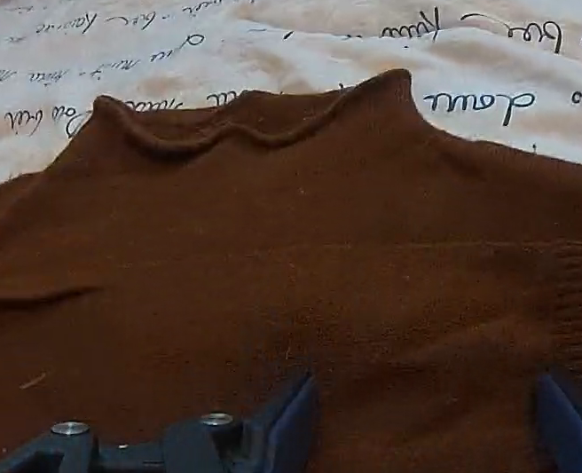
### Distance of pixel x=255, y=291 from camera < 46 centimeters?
yes

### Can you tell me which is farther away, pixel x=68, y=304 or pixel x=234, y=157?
pixel x=234, y=157

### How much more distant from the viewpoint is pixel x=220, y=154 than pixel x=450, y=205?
7.7 centimeters

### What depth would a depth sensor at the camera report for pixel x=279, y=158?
26.2 centimeters

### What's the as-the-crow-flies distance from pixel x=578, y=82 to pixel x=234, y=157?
14.2 centimeters

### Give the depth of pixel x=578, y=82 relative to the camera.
23.6 centimeters

